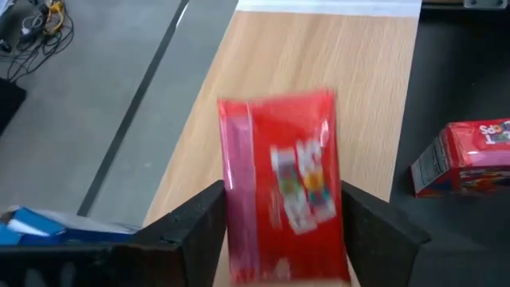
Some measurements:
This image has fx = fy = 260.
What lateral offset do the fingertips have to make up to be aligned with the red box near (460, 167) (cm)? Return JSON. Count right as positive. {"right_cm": 16.2}
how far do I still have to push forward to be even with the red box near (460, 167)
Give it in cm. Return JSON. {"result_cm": 10.1}
